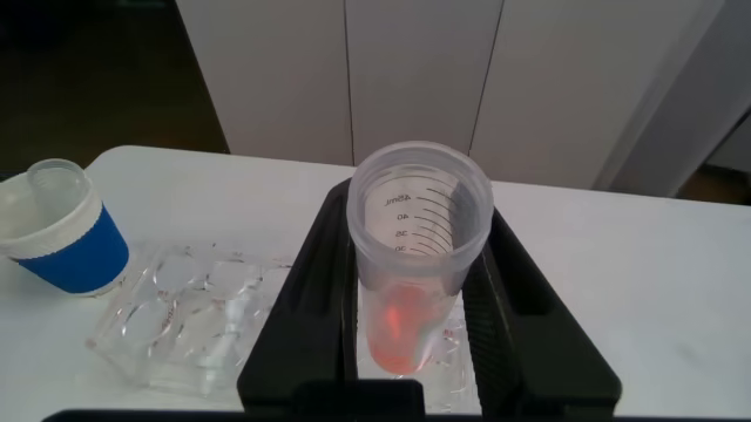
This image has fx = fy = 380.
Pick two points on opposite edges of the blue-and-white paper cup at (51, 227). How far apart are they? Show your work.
Physical size ≈ 10.8 cm
Opposite edges: (22, 174), (89, 295)
Size in the image = sqrt((89 - 22)^2 + (295 - 174)^2) = 138 px
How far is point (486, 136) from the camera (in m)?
1.150
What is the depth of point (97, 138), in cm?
177.0
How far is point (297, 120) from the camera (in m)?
1.194
